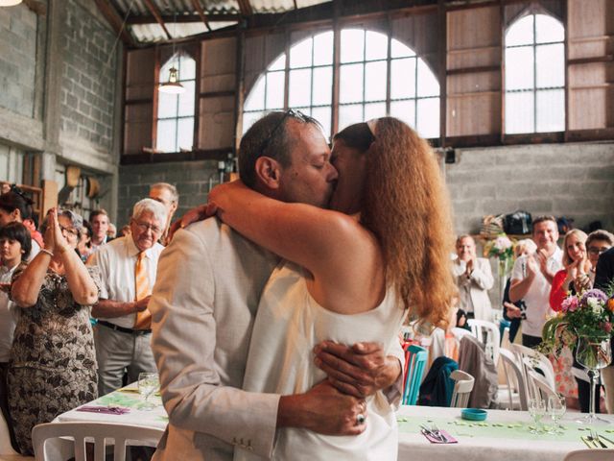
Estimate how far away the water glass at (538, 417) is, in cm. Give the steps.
Opposite edges: (536, 398), (536, 433)
Real size ≈ 14.7 cm
Apparent size = 433 − 398 = 35 px
Focal length ≈ 610 px
Depth = focal length × real size ÷ apparent size = 610 × 14.7 ÷ 35 = 256.2 cm
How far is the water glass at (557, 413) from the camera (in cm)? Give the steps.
Opposite edges: (555, 394), (557, 432)
Real size ≈ 16.3 cm
Apparent size = √((557 − 555)² + (432 − 394)²) = 38 px
Depth = focal length × real size ÷ apparent size = 610 × 16.3 ÷ 38 = 261.7 cm
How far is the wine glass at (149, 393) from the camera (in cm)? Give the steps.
Opposite edges: (147, 373), (150, 409)
Real size ≈ 17.4 cm
Apparent size = √((150 − 147)² + (409 − 373)²) = 36 px
Depth = focal length × real size ÷ apparent size = 610 × 17.4 ÷ 36 = 294.8 cm
